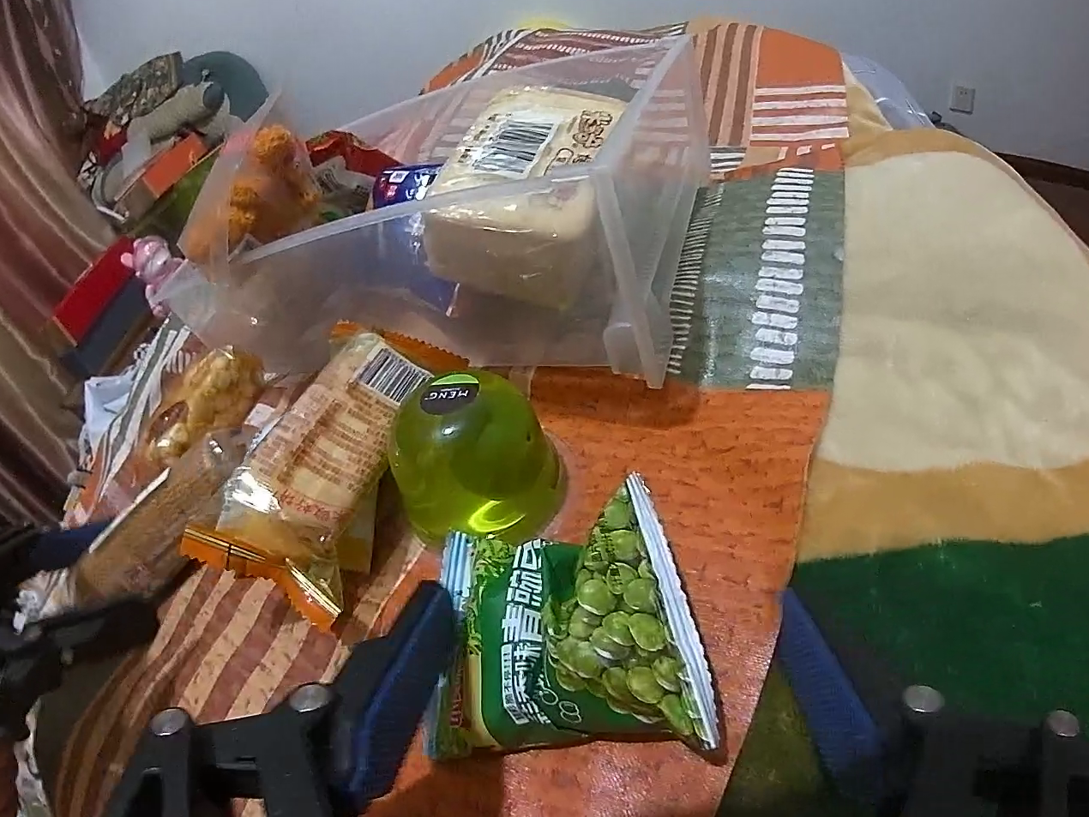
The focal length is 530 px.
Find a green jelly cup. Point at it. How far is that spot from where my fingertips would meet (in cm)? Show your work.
Where the fingertips would meet: pixel (616, 606), depth ≈ 12.9 cm
Green jelly cup: pixel (474, 458), depth ≈ 12.9 cm
Ahead = object depth - fingertip depth = 12.9 - 12.9 = 0.0 cm
Right of the fingertips ≈ -3.5 cm
Down from the fingertips ≈ -3.7 cm
Distance = √(ahead² + right² + down²) = √(0.0² + (-3.5)² + (-3.7)²) = 5.1 cm
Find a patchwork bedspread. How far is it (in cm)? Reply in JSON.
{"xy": [929, 303], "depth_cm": 15.5}
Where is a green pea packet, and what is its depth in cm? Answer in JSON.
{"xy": [594, 638], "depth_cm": 9.3}
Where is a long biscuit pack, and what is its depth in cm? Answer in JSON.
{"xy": [328, 449], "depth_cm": 13.2}
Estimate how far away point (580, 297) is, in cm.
14.4
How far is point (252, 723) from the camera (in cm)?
6.2
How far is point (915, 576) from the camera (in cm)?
10.7
